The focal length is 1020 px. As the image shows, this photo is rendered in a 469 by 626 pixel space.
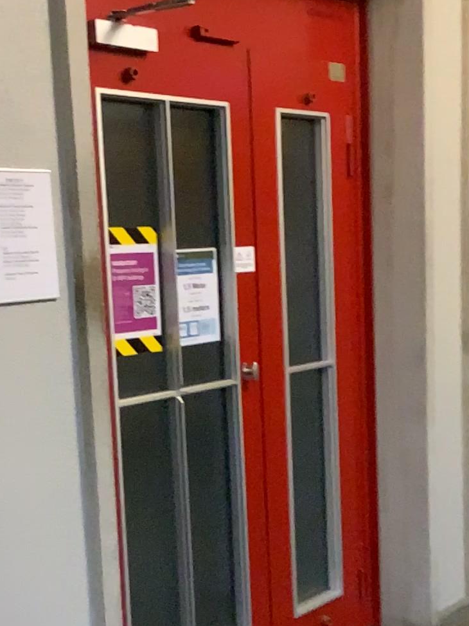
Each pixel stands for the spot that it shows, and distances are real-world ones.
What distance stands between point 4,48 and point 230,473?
155cm

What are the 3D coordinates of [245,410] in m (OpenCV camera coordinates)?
(0.04, 0.32, 3.30)

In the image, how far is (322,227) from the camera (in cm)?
374

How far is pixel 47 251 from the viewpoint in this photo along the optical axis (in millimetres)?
2406

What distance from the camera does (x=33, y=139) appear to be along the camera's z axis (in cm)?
238

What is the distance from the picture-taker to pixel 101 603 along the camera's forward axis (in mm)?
2517

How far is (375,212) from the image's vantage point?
12.2 feet

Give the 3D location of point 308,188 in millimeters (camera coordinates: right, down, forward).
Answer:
(258, -434, 3611)

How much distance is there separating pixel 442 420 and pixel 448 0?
152 centimetres

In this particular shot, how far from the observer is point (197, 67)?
10.2 feet

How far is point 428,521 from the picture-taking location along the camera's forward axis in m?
3.76

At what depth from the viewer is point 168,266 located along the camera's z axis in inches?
123

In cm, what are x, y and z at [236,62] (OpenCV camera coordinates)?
(0, -78, 324)

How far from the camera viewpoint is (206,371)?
125 inches
